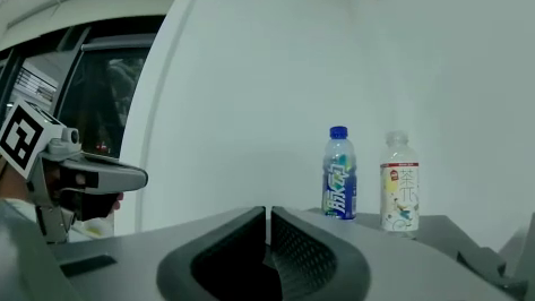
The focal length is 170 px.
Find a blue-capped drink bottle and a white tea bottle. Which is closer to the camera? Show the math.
Blue-capped drink bottle: pixel (337, 173), depth ≈ 31.2 cm
White tea bottle: pixel (399, 185), depth ≈ 22.3 cm
Depths: 22.3 < 31.2
Closer to the camera: white tea bottle
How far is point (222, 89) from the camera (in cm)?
63.3
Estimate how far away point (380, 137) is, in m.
0.644
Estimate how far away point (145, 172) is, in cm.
19.5
